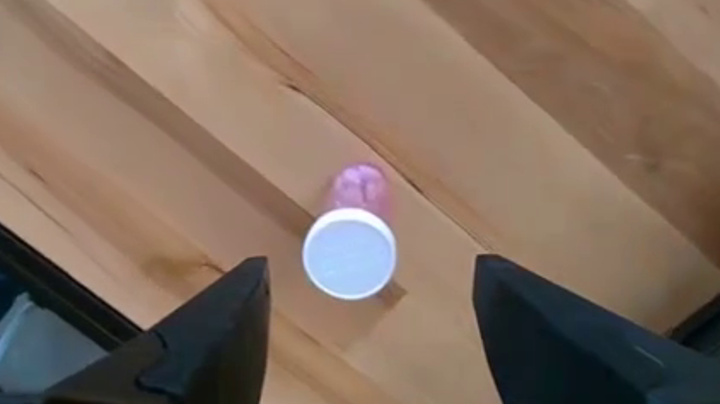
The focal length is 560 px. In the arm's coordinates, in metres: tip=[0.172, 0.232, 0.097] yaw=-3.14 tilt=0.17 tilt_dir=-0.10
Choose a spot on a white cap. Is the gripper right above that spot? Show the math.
White cap: at (348, 248)
Spot straight below the gripper: (404, 137)
Gap right in the image: about -0.012 m
Gap up in the image: about -0.016 m
Image right, in the arm's axes = (cos(yaw), sin(yaw)) = (cos(-3.14), sin(-3.14)) = (-1.000, -0.002)
Image up, in the arm's axes = (-sin(yaw), cos(yaw)) = (0.002, -1.000)
Move = gap right * image right + gap up * image up = -0.012 * (-1.000, -0.002) + (-0.016) * (0.002, -1.000) = (0.012, 0.016) m
Target = tip + move = (0.172, 0.232) + (0.012, 0.016) = (0.184, 0.248) m
Length of the move = sqrt(0.012^2 + 0.016^2) = 0.02000 m
Lined up (within 0.02 m)? 0.02000 >= 0.02, so no
